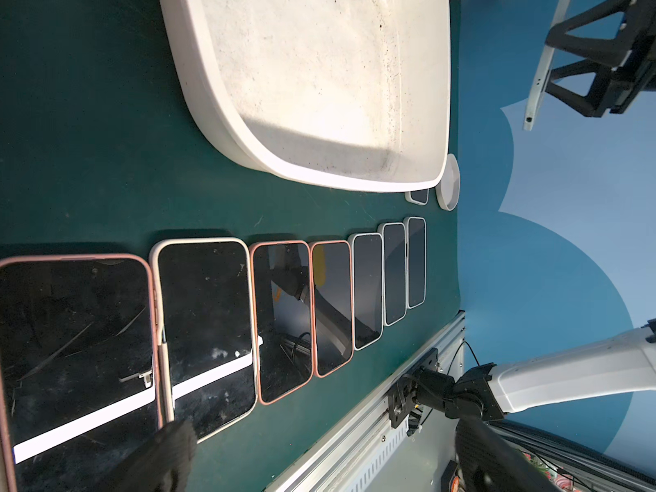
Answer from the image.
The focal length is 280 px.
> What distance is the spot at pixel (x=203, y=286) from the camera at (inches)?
Looks like 8.5 inches.
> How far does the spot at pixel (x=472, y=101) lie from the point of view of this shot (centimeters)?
Depth: 64.4 centimeters.
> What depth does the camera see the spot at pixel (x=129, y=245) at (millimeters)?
185 millimeters or so.
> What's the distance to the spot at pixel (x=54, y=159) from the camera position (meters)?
Roughly 0.158 meters from the viewpoint.
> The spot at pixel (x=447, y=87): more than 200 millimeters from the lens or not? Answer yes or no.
yes
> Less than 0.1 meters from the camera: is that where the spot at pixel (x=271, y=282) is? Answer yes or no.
no
